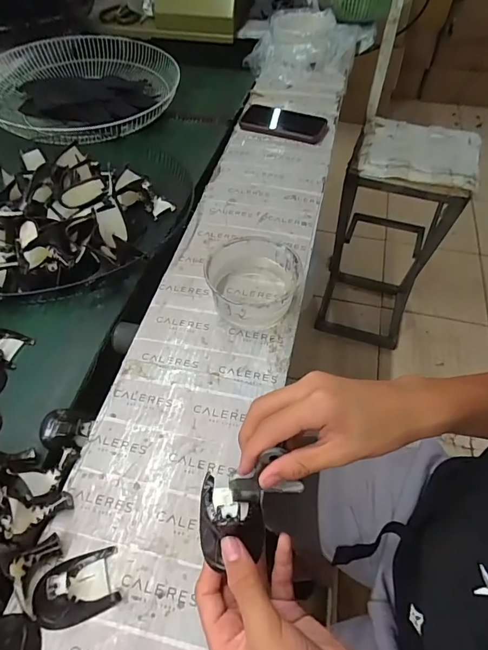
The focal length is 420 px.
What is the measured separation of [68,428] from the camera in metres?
0.465

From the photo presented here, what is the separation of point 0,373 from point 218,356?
0.266 meters

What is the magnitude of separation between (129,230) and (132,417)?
32.8 cm

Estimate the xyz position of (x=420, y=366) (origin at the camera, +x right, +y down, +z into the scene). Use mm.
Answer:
(617, 145, 1463)

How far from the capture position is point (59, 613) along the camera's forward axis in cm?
35.3

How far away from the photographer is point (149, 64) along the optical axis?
1059mm

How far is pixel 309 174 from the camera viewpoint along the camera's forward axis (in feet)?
2.348

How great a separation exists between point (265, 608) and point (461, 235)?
1.801m

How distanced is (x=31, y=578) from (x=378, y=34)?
4.585 feet

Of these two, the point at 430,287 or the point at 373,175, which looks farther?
the point at 430,287

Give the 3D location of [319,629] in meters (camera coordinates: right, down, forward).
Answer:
(0.056, 0.225, 0.309)

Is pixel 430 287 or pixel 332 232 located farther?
pixel 332 232

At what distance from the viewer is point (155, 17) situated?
115.9cm

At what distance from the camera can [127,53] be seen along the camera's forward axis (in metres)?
1.062

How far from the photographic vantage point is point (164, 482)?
419mm

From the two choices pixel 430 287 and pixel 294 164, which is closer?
pixel 294 164

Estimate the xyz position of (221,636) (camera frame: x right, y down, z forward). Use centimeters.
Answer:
(-1.6, 22.3, 29.8)

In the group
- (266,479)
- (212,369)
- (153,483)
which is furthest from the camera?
(212,369)

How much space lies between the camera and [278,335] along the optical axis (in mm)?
525

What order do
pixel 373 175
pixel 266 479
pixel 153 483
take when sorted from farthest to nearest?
pixel 373 175, pixel 153 483, pixel 266 479

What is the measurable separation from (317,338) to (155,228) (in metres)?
0.966

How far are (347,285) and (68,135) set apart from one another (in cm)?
114.9

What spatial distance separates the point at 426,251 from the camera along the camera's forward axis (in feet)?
4.300
